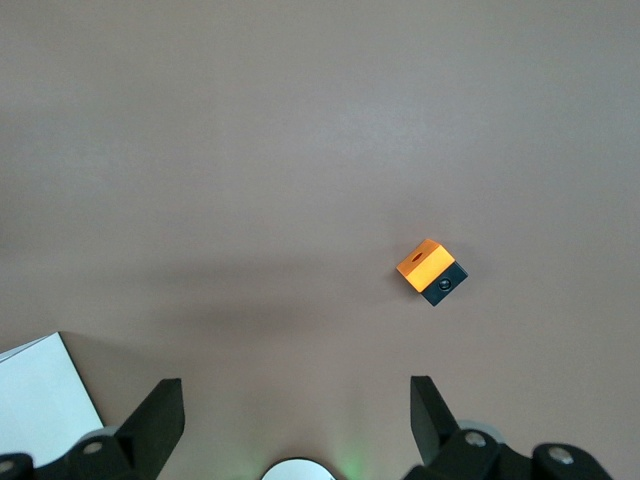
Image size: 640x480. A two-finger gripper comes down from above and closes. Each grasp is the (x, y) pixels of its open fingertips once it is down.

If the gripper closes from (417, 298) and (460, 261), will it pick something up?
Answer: Yes

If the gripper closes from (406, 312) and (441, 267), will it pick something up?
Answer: No

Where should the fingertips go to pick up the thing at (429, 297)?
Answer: [[410, 291], [452, 252]]

